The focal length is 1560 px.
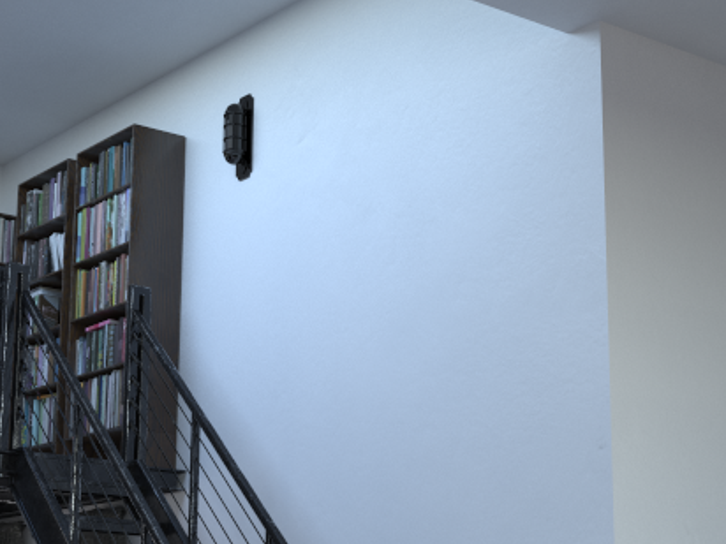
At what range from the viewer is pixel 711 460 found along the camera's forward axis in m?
5.41

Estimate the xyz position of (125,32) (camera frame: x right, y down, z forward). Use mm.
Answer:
(-1104, -1113, 7255)

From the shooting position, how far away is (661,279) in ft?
17.8

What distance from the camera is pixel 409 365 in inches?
234

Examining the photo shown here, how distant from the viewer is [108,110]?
8183 mm

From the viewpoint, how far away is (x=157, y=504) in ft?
21.8

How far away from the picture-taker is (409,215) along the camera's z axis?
6103 millimetres

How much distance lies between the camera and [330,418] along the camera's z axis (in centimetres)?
628

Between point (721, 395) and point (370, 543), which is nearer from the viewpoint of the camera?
point (721, 395)

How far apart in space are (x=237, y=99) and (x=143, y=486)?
1.84 metres

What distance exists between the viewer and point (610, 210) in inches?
210

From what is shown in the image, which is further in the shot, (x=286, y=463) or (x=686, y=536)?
(x=286, y=463)

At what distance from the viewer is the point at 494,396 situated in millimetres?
5568

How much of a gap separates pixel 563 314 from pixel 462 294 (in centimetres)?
52

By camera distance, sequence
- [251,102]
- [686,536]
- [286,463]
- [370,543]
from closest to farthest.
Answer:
[686,536], [370,543], [286,463], [251,102]

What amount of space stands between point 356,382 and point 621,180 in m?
1.40

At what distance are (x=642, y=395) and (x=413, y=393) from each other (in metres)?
0.98

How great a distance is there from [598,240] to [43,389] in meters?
3.45

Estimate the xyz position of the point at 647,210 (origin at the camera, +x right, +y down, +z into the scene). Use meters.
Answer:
(0.96, -0.21, 5.45)

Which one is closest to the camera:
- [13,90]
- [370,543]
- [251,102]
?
[370,543]

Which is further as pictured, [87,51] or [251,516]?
[87,51]

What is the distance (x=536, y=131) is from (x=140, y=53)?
2.57 metres

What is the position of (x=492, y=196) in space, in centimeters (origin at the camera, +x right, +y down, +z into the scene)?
(46, -27, 575)
